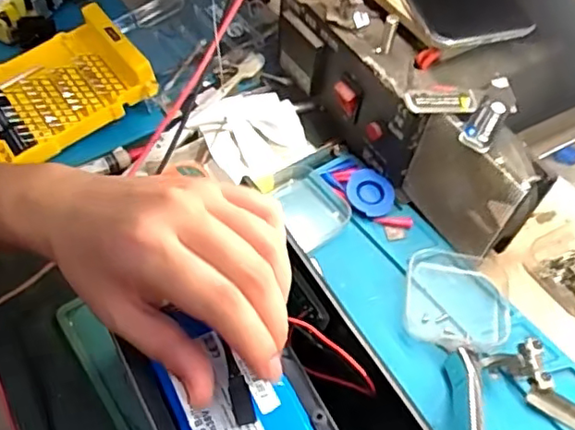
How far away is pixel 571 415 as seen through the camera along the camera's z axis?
34.7cm

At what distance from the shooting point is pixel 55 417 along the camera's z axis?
0.329 metres

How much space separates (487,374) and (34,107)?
370mm

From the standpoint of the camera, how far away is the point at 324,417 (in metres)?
0.286

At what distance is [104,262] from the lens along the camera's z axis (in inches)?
10.19

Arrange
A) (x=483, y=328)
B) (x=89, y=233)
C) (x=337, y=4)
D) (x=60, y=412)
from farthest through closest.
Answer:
1. (x=337, y=4)
2. (x=483, y=328)
3. (x=60, y=412)
4. (x=89, y=233)

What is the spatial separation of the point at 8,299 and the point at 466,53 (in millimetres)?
334

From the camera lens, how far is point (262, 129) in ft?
1.517

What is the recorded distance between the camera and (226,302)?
0.794ft

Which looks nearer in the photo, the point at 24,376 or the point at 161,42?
the point at 24,376

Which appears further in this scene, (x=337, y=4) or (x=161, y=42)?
(x=161, y=42)

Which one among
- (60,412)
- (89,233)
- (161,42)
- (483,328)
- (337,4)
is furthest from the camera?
(161,42)

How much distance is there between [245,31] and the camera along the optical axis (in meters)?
0.525

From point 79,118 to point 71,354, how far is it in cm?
18.7

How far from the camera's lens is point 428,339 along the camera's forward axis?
1.214ft

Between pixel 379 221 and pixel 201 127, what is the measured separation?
149 mm

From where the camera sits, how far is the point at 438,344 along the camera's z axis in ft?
1.208

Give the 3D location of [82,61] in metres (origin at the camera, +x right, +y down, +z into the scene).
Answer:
(-0.164, -0.123, 0.470)

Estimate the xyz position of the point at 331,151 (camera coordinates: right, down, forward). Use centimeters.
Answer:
(3.3, -4.8, 46.3)

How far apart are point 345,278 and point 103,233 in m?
0.187

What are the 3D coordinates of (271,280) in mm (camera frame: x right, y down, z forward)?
(-7, 29, 260)

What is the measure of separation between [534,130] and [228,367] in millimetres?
330

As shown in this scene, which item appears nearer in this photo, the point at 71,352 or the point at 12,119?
the point at 71,352
